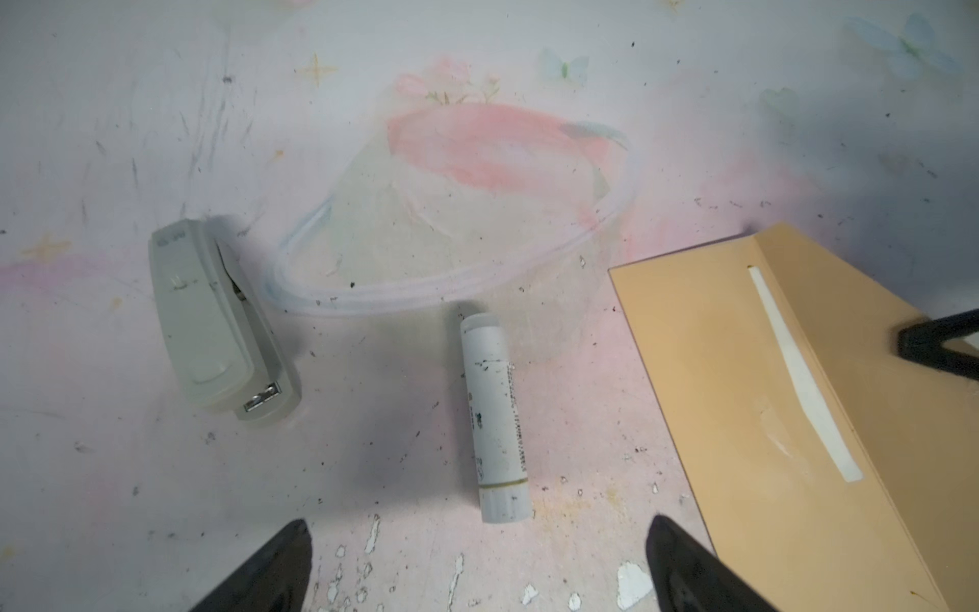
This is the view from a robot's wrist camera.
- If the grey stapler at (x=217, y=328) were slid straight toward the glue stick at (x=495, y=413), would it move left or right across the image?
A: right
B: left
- A
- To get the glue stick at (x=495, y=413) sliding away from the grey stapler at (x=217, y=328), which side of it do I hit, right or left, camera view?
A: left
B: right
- A
